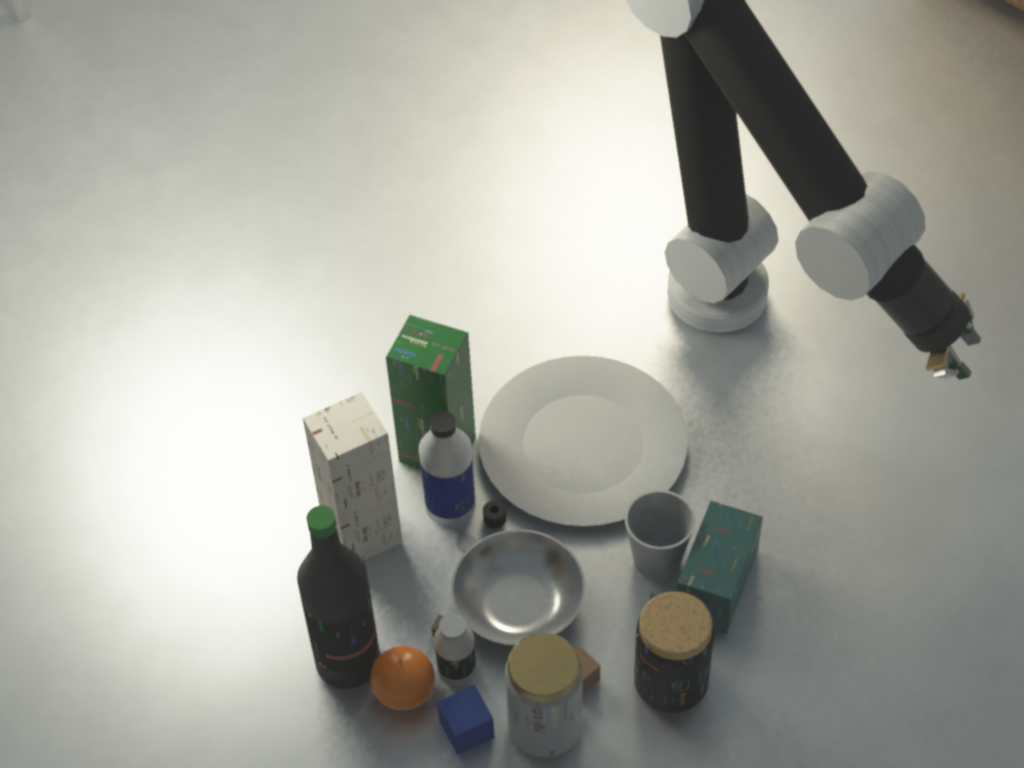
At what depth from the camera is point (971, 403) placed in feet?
7.955

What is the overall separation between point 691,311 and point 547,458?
11.12 inches

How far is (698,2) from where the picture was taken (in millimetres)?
2129

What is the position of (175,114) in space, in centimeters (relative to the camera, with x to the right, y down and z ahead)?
(-48.4, -38.8, 277.2)

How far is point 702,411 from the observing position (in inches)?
95.60

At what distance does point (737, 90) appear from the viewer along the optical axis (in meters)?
2.144

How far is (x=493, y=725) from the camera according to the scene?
213.8 cm

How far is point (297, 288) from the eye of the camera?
8.425 ft

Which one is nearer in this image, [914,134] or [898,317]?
[898,317]

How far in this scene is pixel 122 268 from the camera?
2597 millimetres

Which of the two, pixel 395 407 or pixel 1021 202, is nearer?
pixel 395 407

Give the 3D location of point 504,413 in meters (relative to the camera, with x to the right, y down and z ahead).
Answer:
(-0.009, 0.037, 2.419)

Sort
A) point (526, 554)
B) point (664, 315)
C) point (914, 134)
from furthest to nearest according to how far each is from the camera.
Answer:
point (914, 134) → point (664, 315) → point (526, 554)

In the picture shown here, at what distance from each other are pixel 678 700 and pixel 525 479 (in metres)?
0.361

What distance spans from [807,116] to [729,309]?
1.331ft

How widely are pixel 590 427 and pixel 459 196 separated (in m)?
0.435

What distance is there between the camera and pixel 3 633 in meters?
2.260
